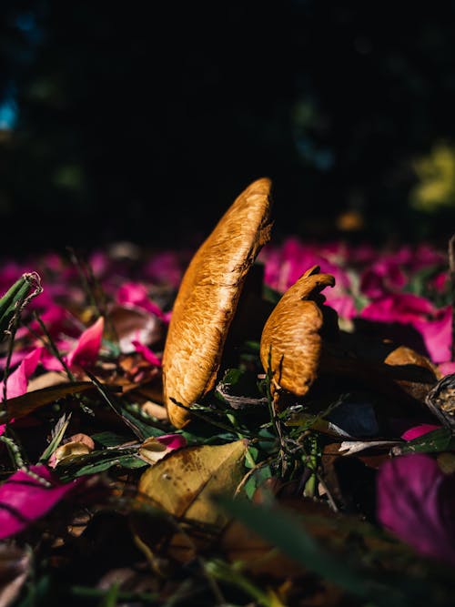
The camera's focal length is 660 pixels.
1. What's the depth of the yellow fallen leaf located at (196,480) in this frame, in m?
0.186 m
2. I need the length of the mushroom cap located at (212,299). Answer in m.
0.080 m
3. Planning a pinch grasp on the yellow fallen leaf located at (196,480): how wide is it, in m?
0.028 m
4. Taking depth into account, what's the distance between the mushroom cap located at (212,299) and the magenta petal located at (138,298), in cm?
11.0 cm
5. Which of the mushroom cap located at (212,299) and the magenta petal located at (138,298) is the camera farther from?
The magenta petal
